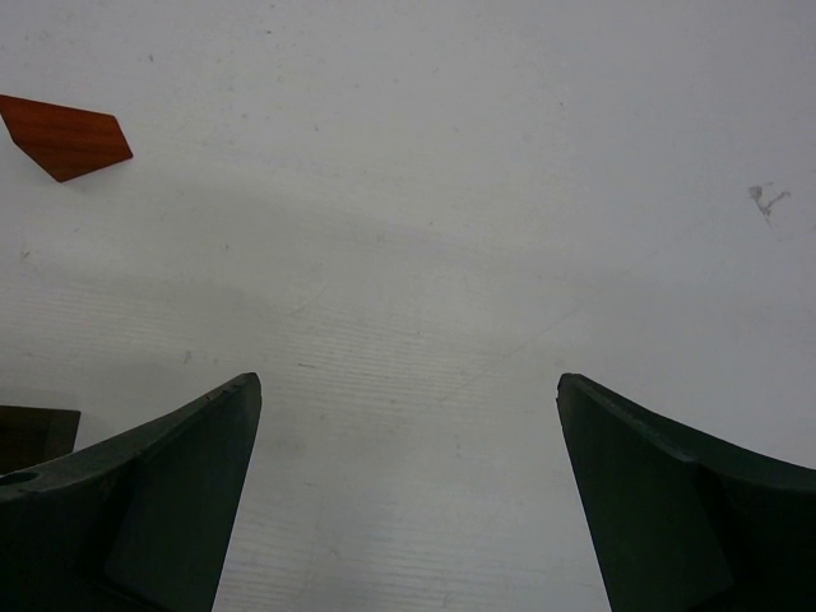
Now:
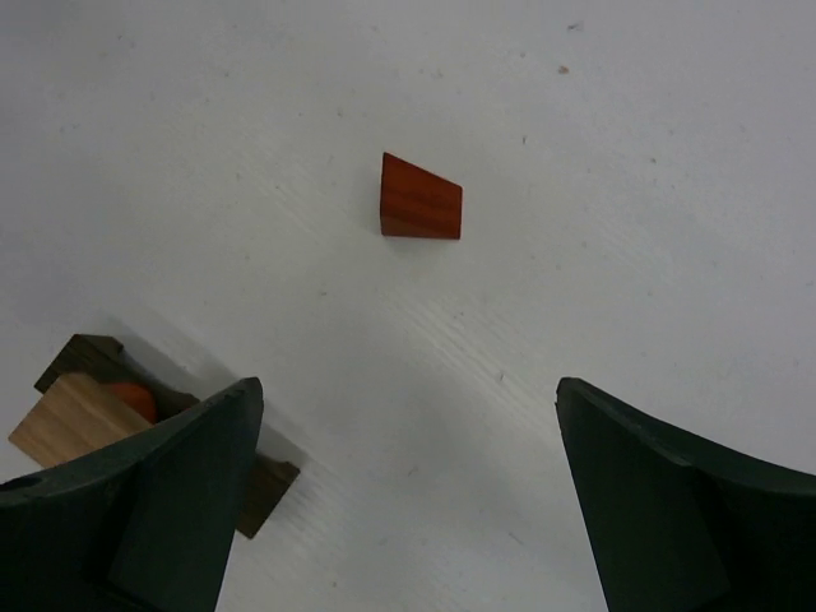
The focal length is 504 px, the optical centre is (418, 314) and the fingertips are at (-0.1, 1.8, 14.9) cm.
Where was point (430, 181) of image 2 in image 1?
[65, 112]
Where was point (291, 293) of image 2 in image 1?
out of view
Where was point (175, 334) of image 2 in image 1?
out of view
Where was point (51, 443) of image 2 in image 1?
out of view
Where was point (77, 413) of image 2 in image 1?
out of view
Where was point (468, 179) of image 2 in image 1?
[114, 106]
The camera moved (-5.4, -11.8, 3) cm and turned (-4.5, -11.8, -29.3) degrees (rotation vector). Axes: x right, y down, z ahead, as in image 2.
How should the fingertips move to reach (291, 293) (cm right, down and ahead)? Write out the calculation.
In image 1: out of view, so can't triangulate
Depth by eye: about 25.2 cm
Right of the camera = (x - centre x) * depth / focal length = (291 - 418) * 25.2 / 504 = -6.4 cm
Down from the camera = (y - centre y) * depth / focal length = (293 - 314) * 25.2 / 504 = -1.0 cm
From the fingertips = (right, down, depth) - fingertips = (-6.4, -1.0, 25.2) - (-0.1, 1.8, 14.9) = (-6.3, -2.8, 10.3) cm
Between the fingers? no
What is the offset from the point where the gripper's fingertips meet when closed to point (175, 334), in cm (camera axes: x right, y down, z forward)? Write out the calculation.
In image 1: out of view, so can't triangulate
Depth by eye: about 24.7 cm
Right of the camera = (x - centre x) * depth / focal length = (175 - 418) * 24.7 / 504 = -11.9 cm
Down from the camera = (y - centre y) * depth / focal length = (334 - 314) * 24.7 / 504 = 1.0 cm
From the fingertips = (right, down, depth) - fingertips = (-11.9, 1.0, 24.7) - (-0.1, 1.8, 14.9) = (-11.8, -0.8, 9.8) cm
Between the fingers? no
